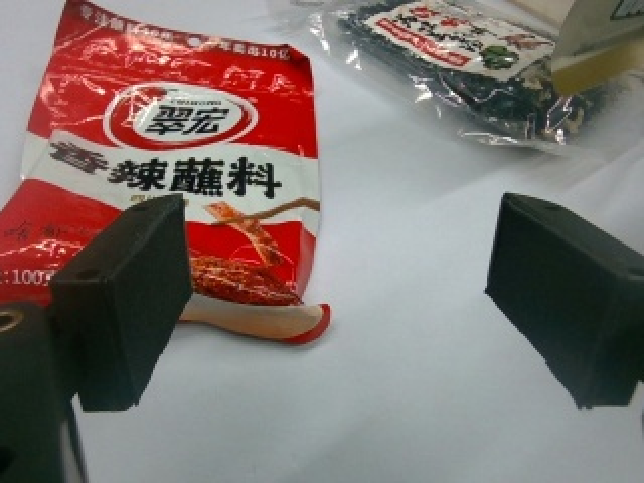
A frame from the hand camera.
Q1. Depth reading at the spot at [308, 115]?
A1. 270 mm

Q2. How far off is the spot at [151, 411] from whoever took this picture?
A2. 151 mm

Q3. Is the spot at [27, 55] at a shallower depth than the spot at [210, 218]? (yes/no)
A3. no

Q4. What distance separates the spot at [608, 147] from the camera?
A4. 280 mm

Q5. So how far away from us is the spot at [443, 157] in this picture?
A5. 265 mm

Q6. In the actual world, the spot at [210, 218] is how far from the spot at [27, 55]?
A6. 205 mm

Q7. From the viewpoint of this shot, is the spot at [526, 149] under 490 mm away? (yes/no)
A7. yes

